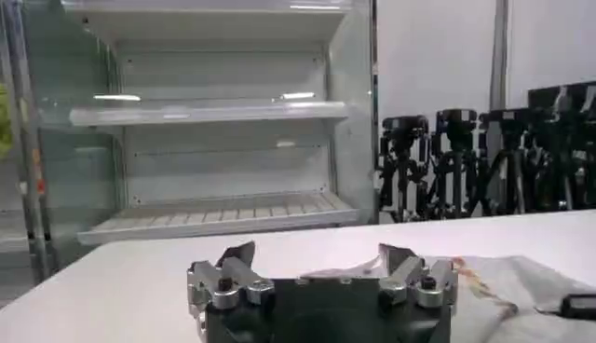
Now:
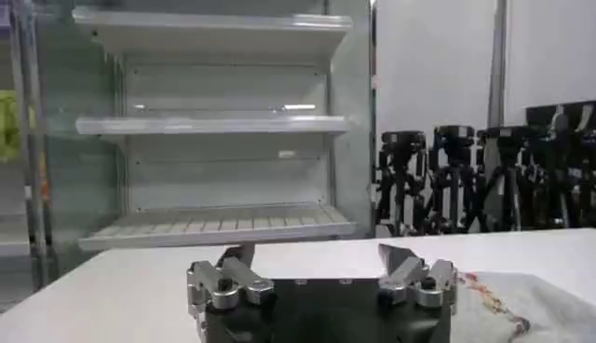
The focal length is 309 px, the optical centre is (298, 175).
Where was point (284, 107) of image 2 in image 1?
[283, 95]
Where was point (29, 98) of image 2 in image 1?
[20, 90]
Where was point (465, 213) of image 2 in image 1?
[468, 198]
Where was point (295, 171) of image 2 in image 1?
[296, 159]
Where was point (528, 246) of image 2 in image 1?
[537, 229]
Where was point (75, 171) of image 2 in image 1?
[72, 165]
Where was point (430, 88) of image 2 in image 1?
[431, 72]
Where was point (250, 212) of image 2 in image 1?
[251, 202]
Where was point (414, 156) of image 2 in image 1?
[417, 141]
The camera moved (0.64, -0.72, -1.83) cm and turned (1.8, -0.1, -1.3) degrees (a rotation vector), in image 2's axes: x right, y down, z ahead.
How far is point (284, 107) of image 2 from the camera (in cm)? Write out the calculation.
Same point in image 1: (283, 95)
Lens distortion: small
Without the rotation = (283, 95) rotated by (-1.8, 0.1, 1.3) degrees = (285, 105)
Parallax in y = 105 - 107 = -2 px, too small to triangulate
Estimated depth ≈ 143.5 cm
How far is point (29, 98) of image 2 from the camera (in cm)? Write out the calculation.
Same point in image 1: (20, 90)
Lens distortion: small
Without the rotation = (20, 90) rotated by (-1.8, 0.1, 1.3) degrees = (25, 94)
Parallax in x = 25 - 29 = -4 px, too small to triangulate
Estimated depth ≈ 81.2 cm
